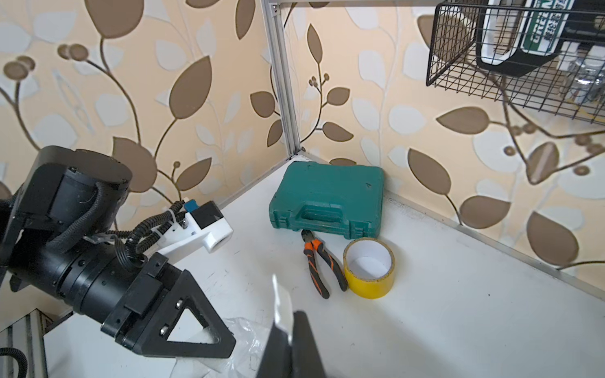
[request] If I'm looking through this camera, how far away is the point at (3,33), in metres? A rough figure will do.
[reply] Roughly 0.37 m
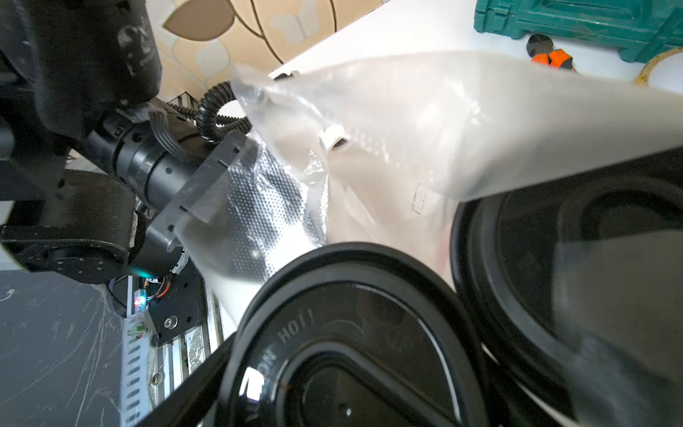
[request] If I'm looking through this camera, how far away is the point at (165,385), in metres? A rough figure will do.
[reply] Roughly 0.26 m
